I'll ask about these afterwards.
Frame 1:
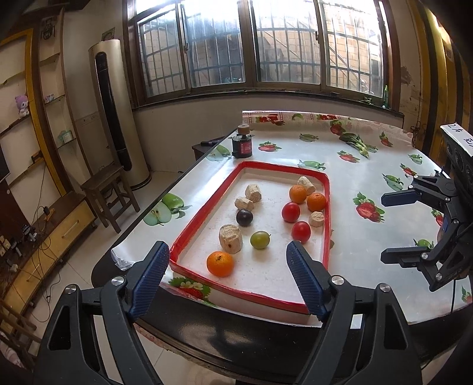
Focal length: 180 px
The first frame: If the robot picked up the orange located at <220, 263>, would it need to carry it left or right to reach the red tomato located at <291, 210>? right
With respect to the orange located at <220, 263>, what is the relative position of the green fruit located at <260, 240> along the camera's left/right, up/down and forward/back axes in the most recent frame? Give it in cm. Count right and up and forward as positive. (5.4, 2.2, 3.3)
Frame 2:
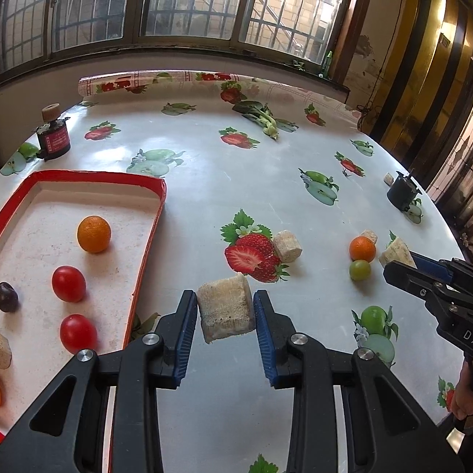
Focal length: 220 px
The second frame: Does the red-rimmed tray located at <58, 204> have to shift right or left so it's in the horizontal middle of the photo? right
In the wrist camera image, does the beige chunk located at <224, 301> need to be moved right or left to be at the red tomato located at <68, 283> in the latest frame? left
